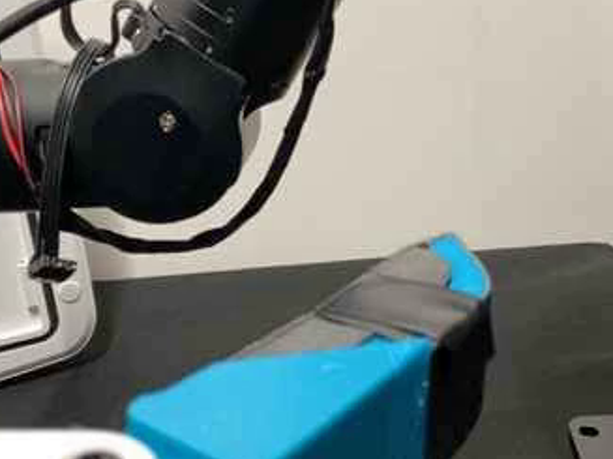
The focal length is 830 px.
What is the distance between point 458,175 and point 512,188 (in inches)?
1.89

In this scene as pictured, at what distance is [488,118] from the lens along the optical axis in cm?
68.2

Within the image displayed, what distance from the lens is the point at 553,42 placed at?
2.159 feet

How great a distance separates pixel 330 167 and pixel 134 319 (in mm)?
203

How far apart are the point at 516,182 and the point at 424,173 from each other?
0.079 m

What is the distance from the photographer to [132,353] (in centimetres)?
63.1

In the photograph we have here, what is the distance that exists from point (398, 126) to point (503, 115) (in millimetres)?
87

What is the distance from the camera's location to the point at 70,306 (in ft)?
1.974

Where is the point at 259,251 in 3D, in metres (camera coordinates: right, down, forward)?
(-0.041, 0.020, 0.740)

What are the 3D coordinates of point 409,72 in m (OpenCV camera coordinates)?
(0.083, -0.127, 0.667)

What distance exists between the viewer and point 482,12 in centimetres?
64.9

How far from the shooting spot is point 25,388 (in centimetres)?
60.2

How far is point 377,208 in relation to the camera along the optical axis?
2.341 ft

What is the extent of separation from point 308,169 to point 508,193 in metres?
0.172

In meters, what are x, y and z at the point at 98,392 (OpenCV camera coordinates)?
(-0.141, 0.110, 0.584)

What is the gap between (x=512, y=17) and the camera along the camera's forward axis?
0.651 m

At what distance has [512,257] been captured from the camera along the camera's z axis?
0.707 m

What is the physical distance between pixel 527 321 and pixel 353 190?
188mm
